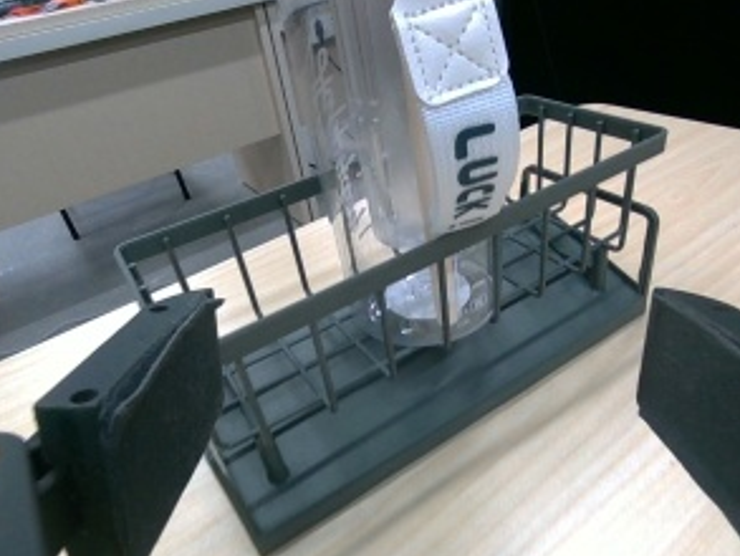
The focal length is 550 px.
How far is pixel (54, 188) from where the picture was taken?
Answer: 1.40 m
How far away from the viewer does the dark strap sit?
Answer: I don't see any dark strap in this image.
Locate the white woven strap and estimate the distance from the camera (metres).
Answer: (458, 99), 0.14 m
